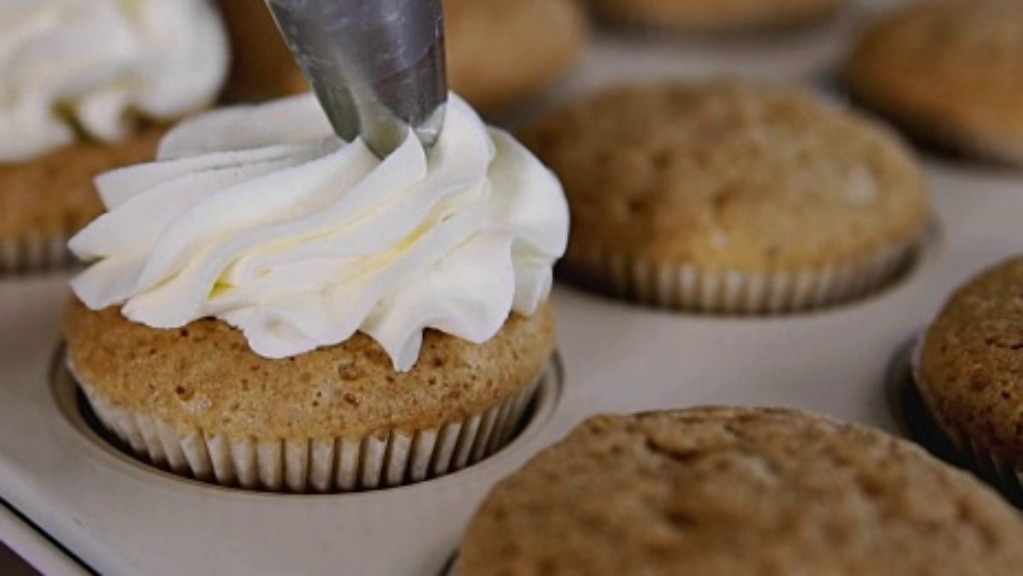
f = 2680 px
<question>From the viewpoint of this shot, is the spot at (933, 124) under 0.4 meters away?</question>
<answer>Nope.</answer>
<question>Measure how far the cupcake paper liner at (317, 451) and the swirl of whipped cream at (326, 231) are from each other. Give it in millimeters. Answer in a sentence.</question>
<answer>Taking depth into account, the cupcake paper liner at (317, 451) and the swirl of whipped cream at (326, 231) are 32 millimeters apart.</answer>
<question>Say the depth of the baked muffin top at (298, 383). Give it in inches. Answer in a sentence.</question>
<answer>Relative to the camera, the baked muffin top at (298, 383) sits at a depth of 15.4 inches.</answer>
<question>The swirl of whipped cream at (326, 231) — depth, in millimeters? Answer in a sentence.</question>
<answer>The depth of the swirl of whipped cream at (326, 231) is 394 millimeters.</answer>
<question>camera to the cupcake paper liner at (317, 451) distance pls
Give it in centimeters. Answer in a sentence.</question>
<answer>In this image, the depth of the cupcake paper liner at (317, 451) is roughly 39.3 centimeters.</answer>
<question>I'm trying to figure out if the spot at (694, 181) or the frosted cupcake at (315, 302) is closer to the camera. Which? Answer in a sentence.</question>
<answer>For the spot at (694, 181) versus the frosted cupcake at (315, 302), closer to the camera is the frosted cupcake at (315, 302).</answer>
